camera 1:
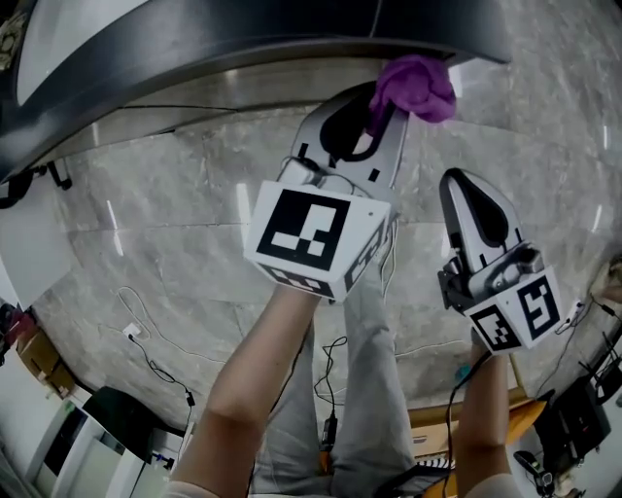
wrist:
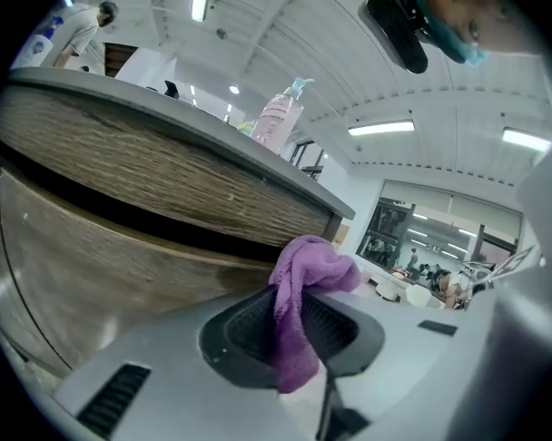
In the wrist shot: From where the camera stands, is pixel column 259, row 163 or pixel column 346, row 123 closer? pixel column 259, row 163
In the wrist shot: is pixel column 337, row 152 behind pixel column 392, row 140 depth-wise Yep
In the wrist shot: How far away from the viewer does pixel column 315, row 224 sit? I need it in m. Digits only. 0.13
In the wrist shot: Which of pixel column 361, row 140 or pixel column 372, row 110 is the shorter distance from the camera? pixel column 372, row 110
